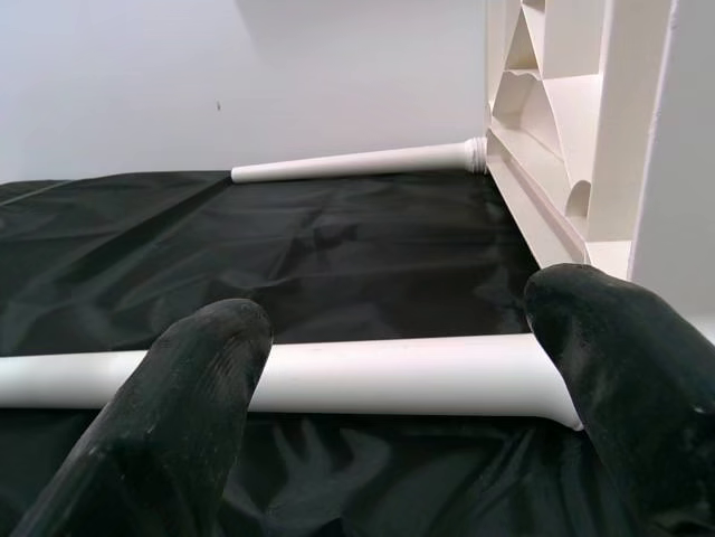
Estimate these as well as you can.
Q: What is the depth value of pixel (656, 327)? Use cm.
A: 6.7 cm
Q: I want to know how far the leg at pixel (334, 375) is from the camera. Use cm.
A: 19.6 cm
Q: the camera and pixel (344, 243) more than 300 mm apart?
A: yes
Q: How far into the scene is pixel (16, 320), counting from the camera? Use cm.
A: 33.5 cm
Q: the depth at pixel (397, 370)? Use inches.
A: 7.4 in
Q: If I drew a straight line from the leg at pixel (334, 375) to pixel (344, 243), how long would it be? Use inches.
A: 10.2 in
